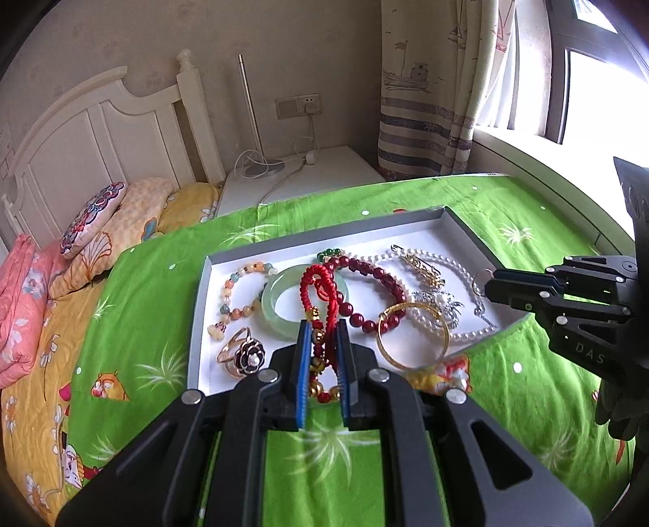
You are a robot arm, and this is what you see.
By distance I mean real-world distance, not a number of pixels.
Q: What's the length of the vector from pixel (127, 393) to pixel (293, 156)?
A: 96.0 cm
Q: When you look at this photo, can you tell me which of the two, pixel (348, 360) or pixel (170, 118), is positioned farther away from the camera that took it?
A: pixel (170, 118)
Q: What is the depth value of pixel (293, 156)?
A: 93.5 cm
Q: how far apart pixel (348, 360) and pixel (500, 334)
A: 15.3 cm
